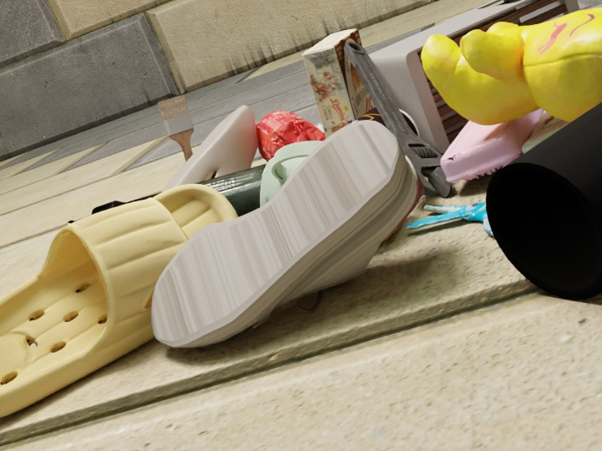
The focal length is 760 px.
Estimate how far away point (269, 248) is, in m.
0.522
